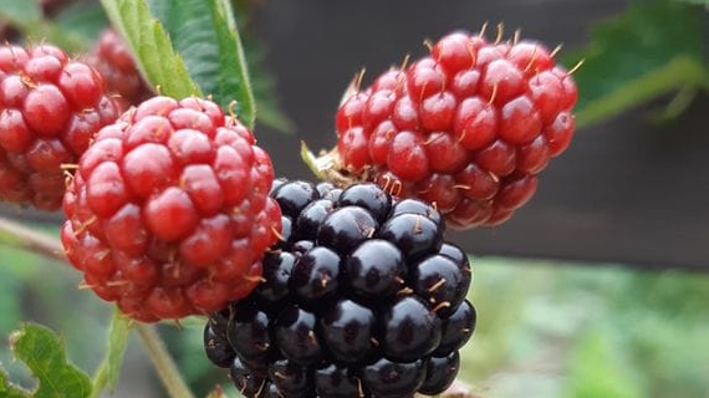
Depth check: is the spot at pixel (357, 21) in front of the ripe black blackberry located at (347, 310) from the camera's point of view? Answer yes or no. No
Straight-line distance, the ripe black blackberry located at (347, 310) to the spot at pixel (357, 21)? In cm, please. 10.7 centimetres
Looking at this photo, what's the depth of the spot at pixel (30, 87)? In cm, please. 13.3 centimetres
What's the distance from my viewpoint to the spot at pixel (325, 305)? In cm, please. 12.6 centimetres
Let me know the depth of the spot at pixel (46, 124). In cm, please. 13.3 centimetres
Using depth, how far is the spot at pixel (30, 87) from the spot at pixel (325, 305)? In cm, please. 3.5 centimetres
